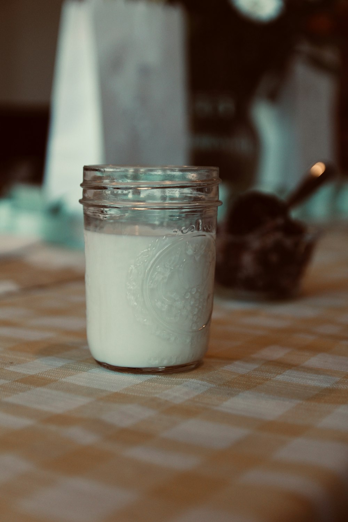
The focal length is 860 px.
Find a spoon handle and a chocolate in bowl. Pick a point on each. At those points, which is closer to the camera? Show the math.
Spoon handle: at (312, 182), depth ~ 62.8 cm
Chocolate in bowl: at (262, 248), depth ~ 57.0 cm
Compare the depths: 57.0 < 62.8
Closer: chocolate in bowl
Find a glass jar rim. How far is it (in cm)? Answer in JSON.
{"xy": [148, 176], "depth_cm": 39.6}
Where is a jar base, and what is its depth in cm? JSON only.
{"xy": [152, 369], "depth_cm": 40.8}
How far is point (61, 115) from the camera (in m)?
0.861
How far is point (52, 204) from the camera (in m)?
0.869
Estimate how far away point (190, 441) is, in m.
0.341
